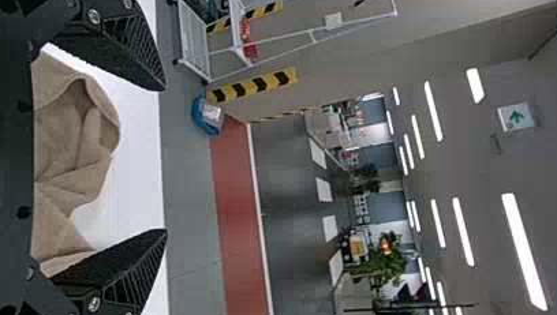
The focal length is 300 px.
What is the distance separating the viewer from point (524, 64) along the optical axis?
2602mm

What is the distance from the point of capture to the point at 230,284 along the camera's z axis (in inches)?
91.43

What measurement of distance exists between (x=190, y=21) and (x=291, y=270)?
3099mm

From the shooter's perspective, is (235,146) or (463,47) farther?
(235,146)

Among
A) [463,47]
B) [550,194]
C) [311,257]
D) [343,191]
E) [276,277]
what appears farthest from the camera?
[343,191]

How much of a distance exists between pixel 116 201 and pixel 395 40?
2.15m

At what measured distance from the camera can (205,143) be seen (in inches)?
93.92

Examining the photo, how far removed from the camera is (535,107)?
256.7 centimetres

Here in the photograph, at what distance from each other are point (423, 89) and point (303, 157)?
10.792ft

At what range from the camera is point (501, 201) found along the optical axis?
3647 millimetres

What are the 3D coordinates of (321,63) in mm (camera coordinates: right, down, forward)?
(329, -721, 2264)

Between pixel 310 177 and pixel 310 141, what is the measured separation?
1.19 m

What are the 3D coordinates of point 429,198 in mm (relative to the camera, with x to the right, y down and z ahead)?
(4270, 1162, 8309)

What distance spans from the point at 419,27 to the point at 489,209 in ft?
10.63

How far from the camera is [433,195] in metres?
7.78

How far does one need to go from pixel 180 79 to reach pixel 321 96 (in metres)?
1.25

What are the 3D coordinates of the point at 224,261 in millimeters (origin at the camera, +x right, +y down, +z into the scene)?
(-422, 811, 2313)

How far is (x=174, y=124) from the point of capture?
2.03 metres

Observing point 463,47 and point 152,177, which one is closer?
point 152,177

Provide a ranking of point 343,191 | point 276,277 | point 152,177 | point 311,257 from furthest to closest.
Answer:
point 343,191
point 311,257
point 276,277
point 152,177

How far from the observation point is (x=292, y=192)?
465.0 centimetres

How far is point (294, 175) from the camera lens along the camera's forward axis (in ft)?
16.12

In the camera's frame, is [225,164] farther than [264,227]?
No
